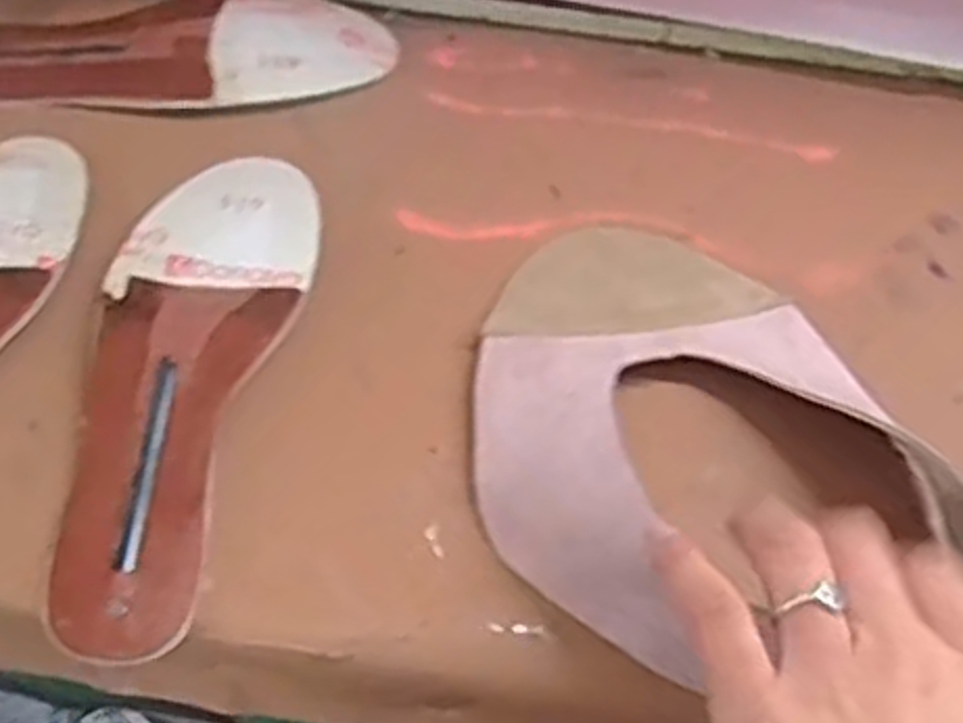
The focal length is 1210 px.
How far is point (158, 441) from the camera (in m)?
0.45
